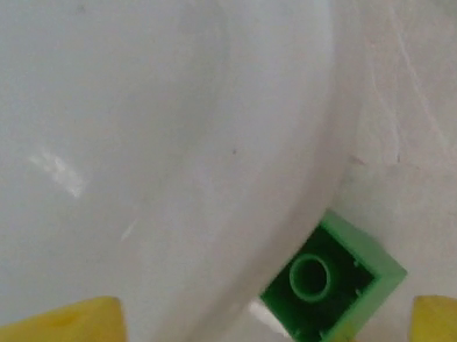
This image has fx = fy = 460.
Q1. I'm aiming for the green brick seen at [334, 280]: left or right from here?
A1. right

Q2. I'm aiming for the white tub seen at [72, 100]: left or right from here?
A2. left

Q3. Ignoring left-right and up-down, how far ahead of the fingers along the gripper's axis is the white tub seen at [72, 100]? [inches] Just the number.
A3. 2.3

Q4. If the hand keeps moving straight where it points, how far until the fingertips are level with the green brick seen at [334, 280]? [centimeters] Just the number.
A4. 3.2

